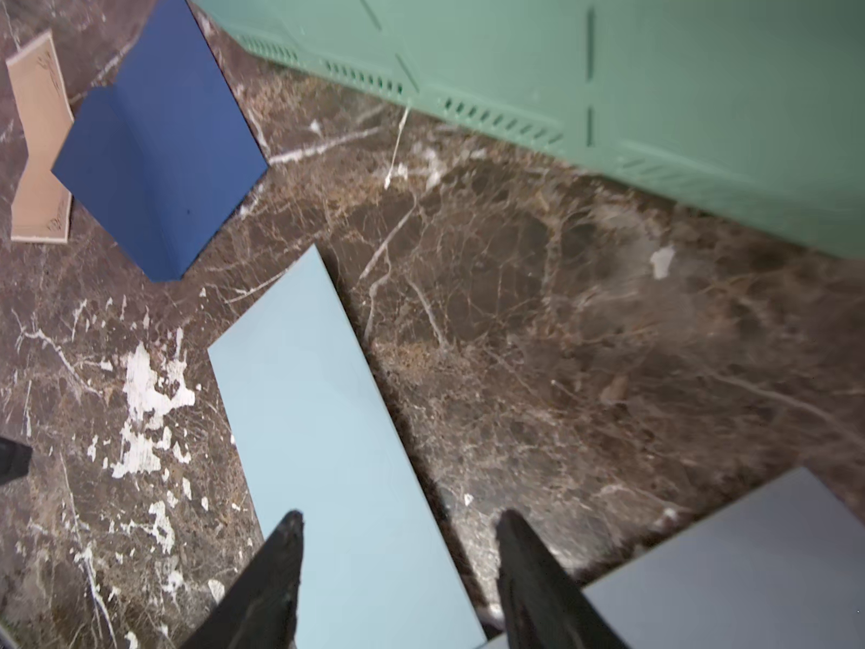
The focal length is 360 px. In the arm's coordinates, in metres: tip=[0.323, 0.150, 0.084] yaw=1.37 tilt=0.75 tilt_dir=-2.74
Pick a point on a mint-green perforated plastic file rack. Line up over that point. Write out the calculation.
Mint-green perforated plastic file rack: pixel (750, 109)
Going straight down, the gripper lands at: (480, 469)
Error right in the picture ≈ 0.082 m
Error up in the picture ≈ 0.095 m
Picture right, in the arm's axes = (cos(yaw), sin(yaw)) = (cos(1.37), sin(1.37)) = (0.199, 0.980)
Picture up, in the arm's axes = (-sin(yaw), cos(yaw)) = (-0.980, 0.199)
Move = error right * picture right + error up * picture up = 0.082 * (0.199, 0.980) + 0.095 * (-0.980, 0.199) = (-0.077, 0.099) m
Target = tip + move = (0.323, 0.150) + (-0.077, 0.099) = (0.246, 0.249) m
Distance to move = sqrt((-0.077)^2 + 0.099^2) = 0.125 m
Lined up before moving (within 0.02 m)? 0.125 >= 0.02, so no
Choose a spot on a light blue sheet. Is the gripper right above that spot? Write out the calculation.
Light blue sheet: pixel (383, 596)
Going straight down, the gripper lands at: (480, 469)
Error right in the picture ≈ -0.050 m
Error up in the picture ≈ -0.060 m
Picture right, in the arm's axes = (cos(yaw), sin(yaw)) = (cos(1.37), sin(1.37)) = (0.199, 0.980)
Picture up, in the arm's axes = (-sin(yaw), cos(yaw)) = (-0.980, 0.199)
Move = error right * picture right + error up * picture up = -0.050 * (0.199, 0.980) + (-0.060) * (-0.980, 0.199) = (0.049, -0.061) m
Target = tip + move = (0.323, 0.150) + (0.049, -0.061) = (0.372, 0.089) m
Distance to move = sqrt(0.049^2 + (-0.061)^2) = 0.078 m
Lined up (within 0.02 m)? 0.078 >= 0.02, so no
